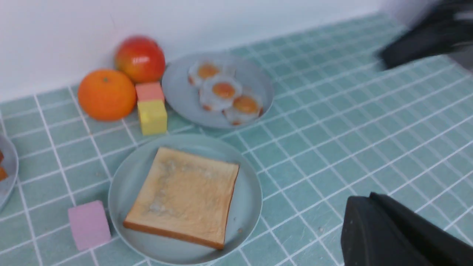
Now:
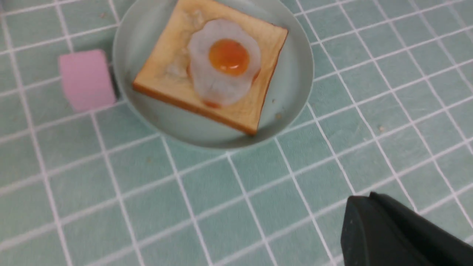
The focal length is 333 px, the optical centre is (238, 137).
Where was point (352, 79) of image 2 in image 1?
[293, 194]
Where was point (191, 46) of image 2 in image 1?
[167, 187]
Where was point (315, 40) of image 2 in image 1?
[260, 169]
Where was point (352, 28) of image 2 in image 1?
[287, 156]
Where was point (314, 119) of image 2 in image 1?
[268, 230]
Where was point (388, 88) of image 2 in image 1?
[321, 198]
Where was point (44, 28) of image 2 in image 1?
[53, 189]
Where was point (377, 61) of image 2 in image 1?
[309, 178]
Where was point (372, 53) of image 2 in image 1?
[305, 172]
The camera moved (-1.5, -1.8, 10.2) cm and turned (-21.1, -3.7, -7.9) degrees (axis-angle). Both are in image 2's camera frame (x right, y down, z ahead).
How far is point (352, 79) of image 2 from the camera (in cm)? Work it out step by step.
In image 1: (293, 194)
Lens distortion: small
With the camera's turn undone = (293, 194) rotated by (21.1, 3.7, 7.9) degrees = (316, 79)
Disparity in x = 316 - 352 = -36 px
Pixels from centre = 316 - 238 = 78 px
Depth = (focal length * move right - pixels from centre * move ahead) / disparity = (333 * (-1.5) - 78 * 10.2) / (-36) = (-499.5 - 795.6) / (-36) = -1295.1 / (-36) = 36.0 cm
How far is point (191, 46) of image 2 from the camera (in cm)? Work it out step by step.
In image 1: (167, 187)
Lens distortion: small
With the camera's turn undone = (167, 187) rotated by (21.1, 3.7, 7.9) degrees = (191, 54)
Disparity in y = 54 - 46 = 8 px, too small to triangulate
Estimated depth: about 31.1 cm
